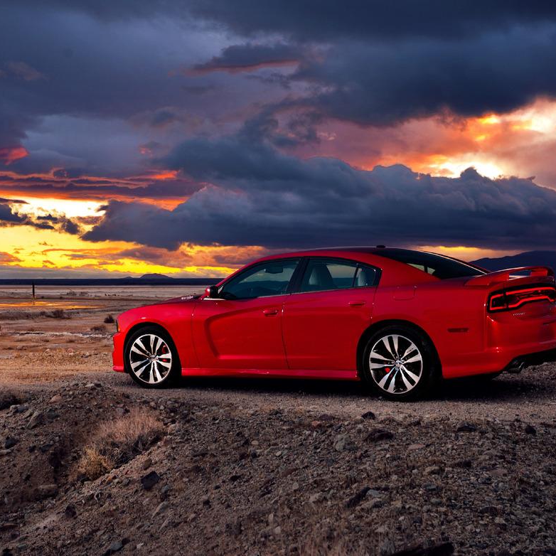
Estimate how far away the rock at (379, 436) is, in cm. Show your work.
Endpoints: (364, 439), (394, 434)
Actual span ≈ 26.0 cm
Span in pixels = √((394 − 364)² + (439 − 434)²) = 30 px
Focal length ≈ 730 px
Depth = focal length × actual span / span in pixels = 730 × 26.0 / 30 = 632.7 cm
